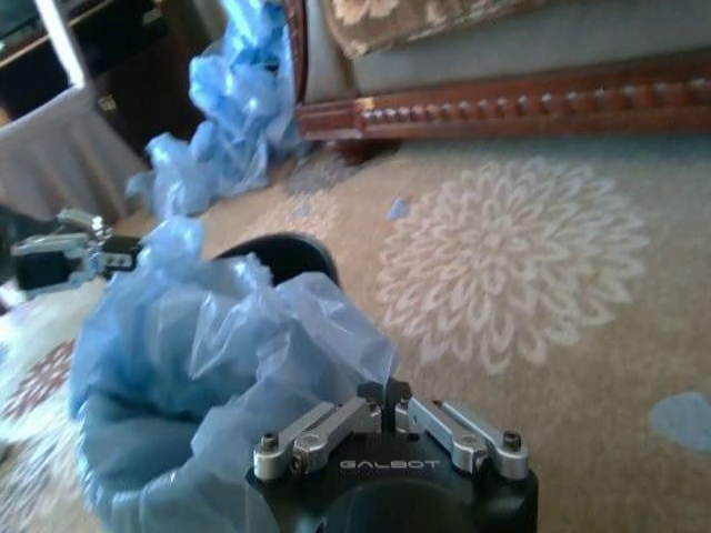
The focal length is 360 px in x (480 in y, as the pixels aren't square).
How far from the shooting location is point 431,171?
0.893m

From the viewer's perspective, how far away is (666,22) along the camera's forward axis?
497mm

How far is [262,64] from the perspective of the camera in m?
1.361

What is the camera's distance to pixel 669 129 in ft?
1.767

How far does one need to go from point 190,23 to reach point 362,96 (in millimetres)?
1773

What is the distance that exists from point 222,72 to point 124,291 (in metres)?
1.079

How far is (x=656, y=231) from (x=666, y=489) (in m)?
0.315

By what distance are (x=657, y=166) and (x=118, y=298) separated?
2.628 ft

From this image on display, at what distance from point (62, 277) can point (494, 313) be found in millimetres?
533

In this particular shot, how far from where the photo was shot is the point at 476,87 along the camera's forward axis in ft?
2.322

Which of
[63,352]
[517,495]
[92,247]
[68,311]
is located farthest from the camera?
[68,311]

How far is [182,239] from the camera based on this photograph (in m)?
0.333

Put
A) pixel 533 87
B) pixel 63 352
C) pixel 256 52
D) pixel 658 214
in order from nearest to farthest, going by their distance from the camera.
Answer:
pixel 658 214 → pixel 533 87 → pixel 63 352 → pixel 256 52

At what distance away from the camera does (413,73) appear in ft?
2.577

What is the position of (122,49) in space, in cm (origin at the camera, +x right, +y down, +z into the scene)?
(-125.3, -88.8, 190.2)

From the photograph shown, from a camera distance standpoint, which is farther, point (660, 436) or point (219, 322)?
point (660, 436)

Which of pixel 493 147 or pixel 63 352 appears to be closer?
pixel 493 147

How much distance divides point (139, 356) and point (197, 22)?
2398 mm

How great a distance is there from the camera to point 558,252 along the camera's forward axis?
0.582 m

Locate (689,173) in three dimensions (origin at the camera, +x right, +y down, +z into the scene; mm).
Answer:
(537, -120, 582)

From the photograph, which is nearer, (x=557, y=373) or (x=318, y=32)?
(x=557, y=373)

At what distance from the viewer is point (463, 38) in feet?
2.215

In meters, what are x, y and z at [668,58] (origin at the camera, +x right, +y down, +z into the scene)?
(0.443, -0.230, 0.513)
